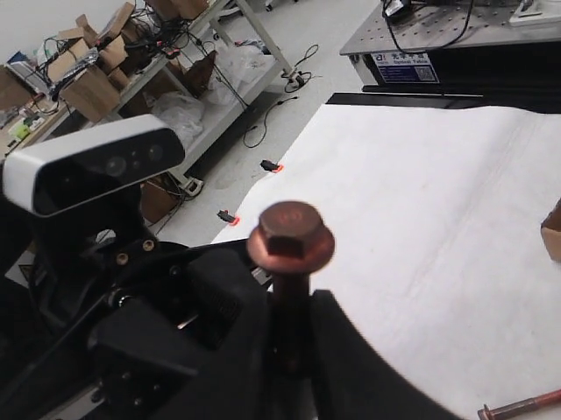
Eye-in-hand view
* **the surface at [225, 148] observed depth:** 103.6 inches
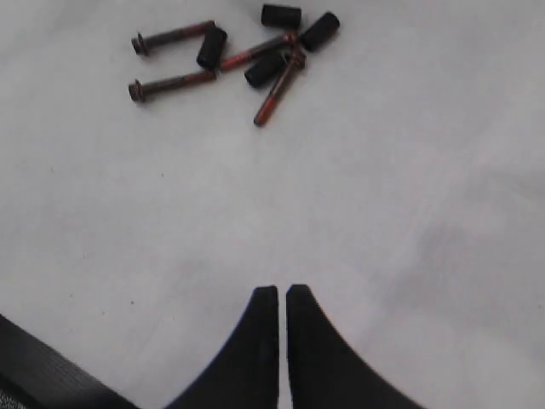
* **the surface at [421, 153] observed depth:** 14.0 inches
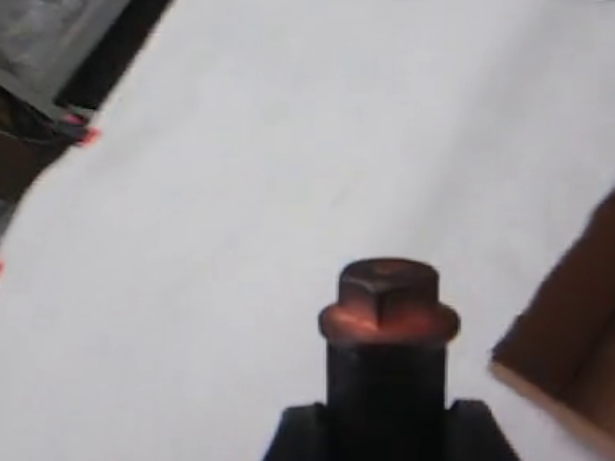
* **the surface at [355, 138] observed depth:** 17.5 inches
